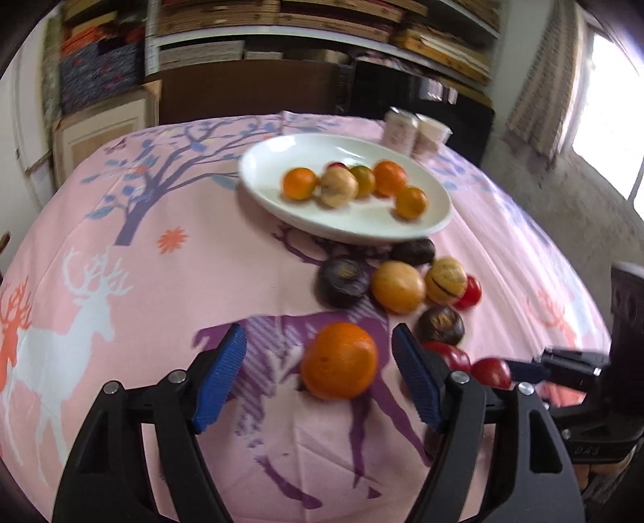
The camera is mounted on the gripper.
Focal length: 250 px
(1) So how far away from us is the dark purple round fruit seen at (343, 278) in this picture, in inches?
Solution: 7
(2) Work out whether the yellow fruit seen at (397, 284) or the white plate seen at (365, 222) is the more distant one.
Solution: white plate
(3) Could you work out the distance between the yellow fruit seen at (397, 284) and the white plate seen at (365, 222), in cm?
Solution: 10
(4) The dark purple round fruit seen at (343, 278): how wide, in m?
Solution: 0.04
